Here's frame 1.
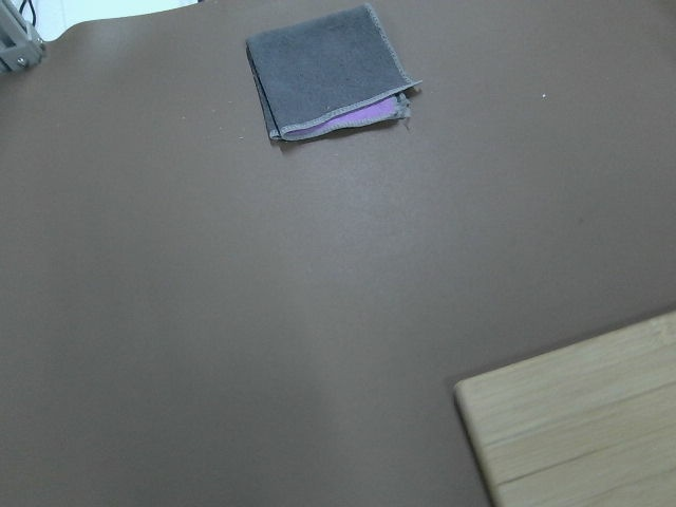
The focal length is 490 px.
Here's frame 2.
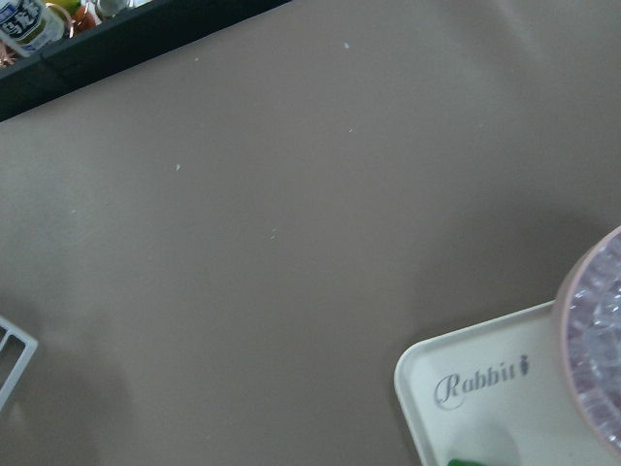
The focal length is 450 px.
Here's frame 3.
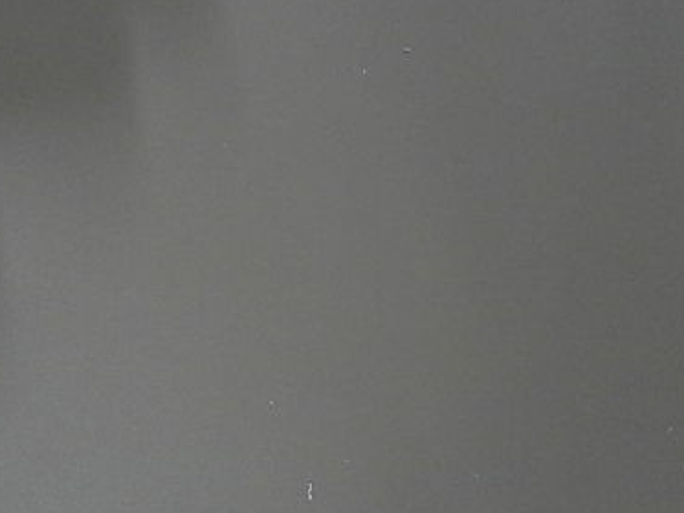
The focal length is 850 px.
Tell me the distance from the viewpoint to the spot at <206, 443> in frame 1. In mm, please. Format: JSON {"answer_mm": 324}
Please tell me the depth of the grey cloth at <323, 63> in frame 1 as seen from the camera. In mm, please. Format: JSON {"answer_mm": 438}
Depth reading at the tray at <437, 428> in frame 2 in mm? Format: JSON {"answer_mm": 384}
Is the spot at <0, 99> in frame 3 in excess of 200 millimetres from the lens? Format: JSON {"answer": true}
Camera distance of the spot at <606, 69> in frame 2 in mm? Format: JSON {"answer_mm": 429}
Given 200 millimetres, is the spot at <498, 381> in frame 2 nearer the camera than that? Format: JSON {"answer": false}
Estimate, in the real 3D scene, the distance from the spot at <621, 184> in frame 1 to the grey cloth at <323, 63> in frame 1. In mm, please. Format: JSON {"answer_mm": 271}
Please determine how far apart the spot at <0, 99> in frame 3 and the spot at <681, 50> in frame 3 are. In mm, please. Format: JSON {"answer_mm": 312}
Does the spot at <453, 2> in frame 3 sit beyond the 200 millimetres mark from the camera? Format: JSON {"answer": true}
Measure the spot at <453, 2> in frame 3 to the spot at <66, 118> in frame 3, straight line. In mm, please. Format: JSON {"answer_mm": 185}
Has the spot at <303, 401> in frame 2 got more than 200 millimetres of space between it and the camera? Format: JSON {"answer": true}
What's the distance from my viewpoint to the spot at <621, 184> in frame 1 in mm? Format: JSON {"answer_mm": 393}
